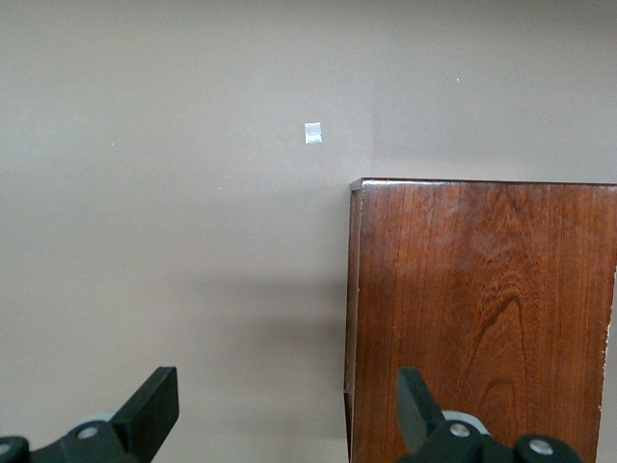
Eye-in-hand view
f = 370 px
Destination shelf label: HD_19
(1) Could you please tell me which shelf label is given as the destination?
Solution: Shelf label HD_19
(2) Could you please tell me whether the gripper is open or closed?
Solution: The gripper is open.
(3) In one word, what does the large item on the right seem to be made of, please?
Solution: Wood
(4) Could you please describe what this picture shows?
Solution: A reddish-brown, boxy piece that looks like furniture stands against a plain pale wall, with two black gripper fingers visible near the bottom of the view.
(5) Seen from the camera, which is farther off, the spot at <255, 372> or the spot at <531, 268>?
Solution: The farther one is the spot at <255, 372>.
(6) The box near <481, 318> — depth?
Solution: About 14.8 inches.
(7) Tell me the distance from the camera to the spot at <345, 95>.
Solution: I'd say 21.9 inches.
